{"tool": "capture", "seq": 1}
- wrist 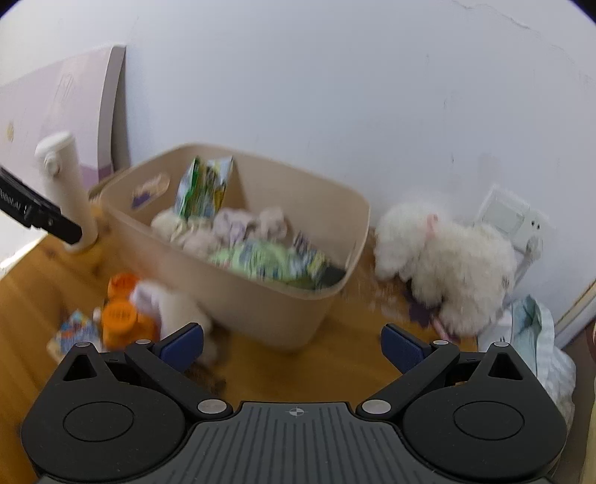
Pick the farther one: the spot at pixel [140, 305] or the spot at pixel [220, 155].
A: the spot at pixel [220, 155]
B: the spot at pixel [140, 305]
A
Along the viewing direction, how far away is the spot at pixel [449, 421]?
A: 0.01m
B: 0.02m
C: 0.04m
C
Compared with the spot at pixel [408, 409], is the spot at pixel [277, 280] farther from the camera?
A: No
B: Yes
B
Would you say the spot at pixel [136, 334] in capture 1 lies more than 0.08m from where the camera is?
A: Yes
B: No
A
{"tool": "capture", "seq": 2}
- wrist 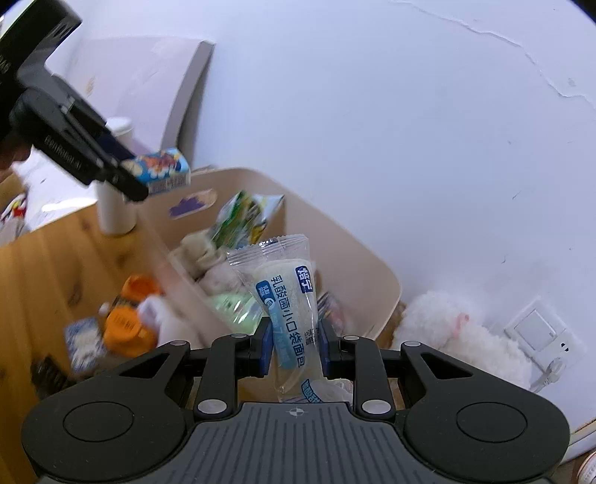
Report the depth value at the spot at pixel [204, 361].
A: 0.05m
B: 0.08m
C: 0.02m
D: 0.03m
B
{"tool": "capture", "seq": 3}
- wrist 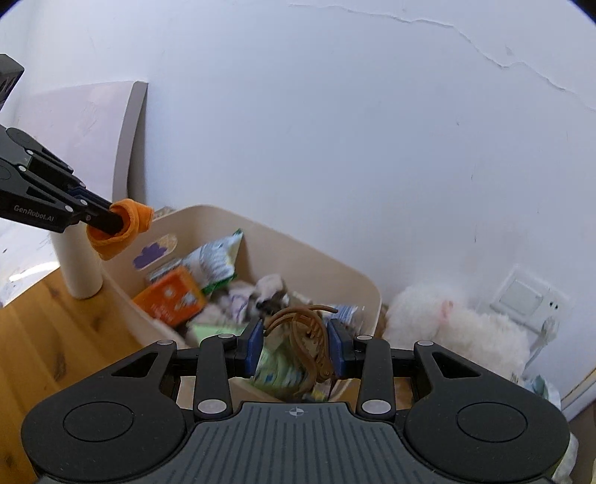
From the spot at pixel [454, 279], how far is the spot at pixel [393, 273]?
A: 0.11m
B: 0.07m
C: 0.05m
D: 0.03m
A
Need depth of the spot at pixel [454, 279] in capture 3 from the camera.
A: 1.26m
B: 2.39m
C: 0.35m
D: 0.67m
C
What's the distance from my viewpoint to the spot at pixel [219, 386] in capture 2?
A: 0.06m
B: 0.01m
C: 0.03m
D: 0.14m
A
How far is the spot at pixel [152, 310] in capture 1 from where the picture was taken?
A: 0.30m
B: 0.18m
B
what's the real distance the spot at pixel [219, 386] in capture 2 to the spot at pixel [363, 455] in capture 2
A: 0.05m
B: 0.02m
A
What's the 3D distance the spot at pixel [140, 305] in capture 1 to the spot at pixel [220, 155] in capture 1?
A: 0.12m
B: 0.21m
B
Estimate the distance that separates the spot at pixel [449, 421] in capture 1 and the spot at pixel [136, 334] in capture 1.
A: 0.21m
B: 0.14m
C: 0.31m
A
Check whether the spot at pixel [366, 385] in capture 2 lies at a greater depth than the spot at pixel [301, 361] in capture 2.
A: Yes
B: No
B
